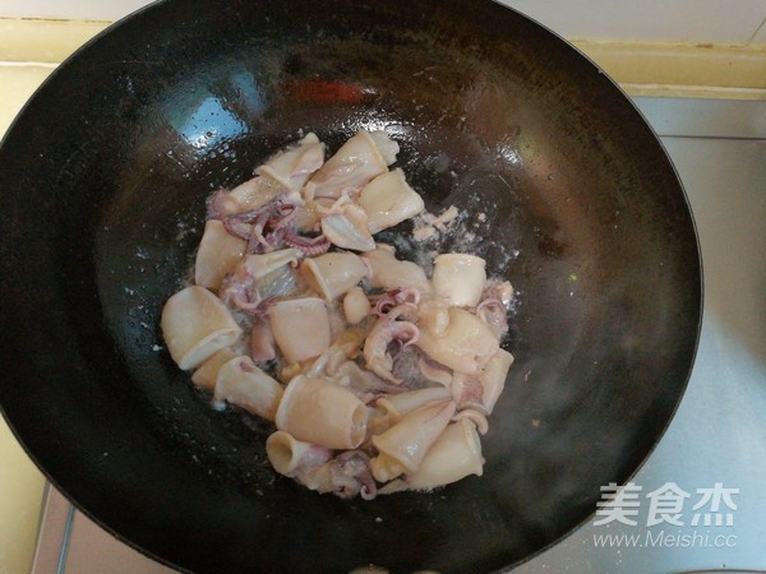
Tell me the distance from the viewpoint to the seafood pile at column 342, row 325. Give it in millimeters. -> 550
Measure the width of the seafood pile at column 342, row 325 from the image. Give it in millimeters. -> 185
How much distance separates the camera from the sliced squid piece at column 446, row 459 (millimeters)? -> 504
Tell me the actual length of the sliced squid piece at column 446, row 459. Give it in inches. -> 2.1
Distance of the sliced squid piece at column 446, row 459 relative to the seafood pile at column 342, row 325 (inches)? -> 3.7
